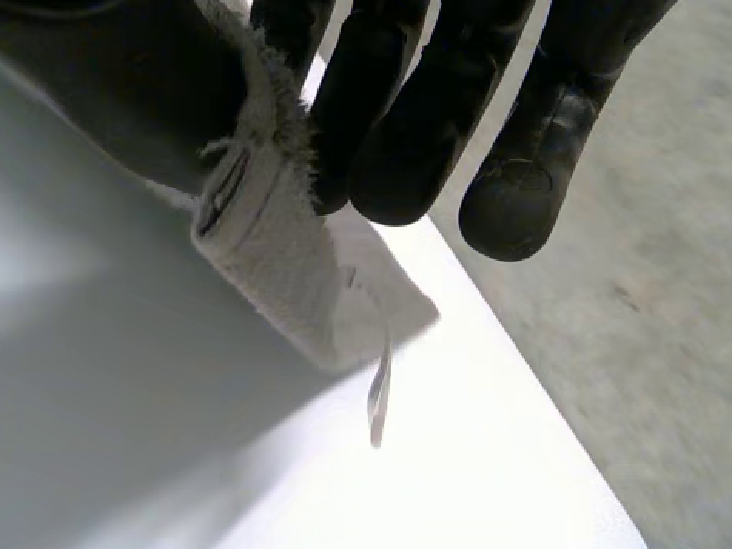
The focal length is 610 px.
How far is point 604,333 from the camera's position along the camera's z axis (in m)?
0.581

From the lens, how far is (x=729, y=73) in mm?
506

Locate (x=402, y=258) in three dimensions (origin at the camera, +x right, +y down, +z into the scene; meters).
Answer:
(0.030, -0.014, 0.516)

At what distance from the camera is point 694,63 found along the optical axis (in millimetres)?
514

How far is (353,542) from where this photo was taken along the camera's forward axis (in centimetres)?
26.8

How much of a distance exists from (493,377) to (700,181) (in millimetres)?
239

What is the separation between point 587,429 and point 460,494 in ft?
0.948

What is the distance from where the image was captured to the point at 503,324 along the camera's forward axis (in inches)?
24.20

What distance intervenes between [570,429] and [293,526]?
0.424 metres

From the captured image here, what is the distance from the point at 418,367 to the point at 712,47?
358 mm

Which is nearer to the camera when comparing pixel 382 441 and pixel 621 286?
pixel 382 441

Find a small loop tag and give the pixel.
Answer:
(379, 390)

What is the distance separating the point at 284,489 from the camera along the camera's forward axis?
0.832ft

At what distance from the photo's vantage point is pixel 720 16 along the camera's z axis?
1.645ft

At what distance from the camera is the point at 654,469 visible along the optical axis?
23.10 inches

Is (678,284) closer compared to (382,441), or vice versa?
(382,441)

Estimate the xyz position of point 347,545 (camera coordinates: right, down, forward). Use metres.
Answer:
(-0.008, 0.117, 0.264)

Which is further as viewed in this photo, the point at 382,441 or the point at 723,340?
the point at 723,340
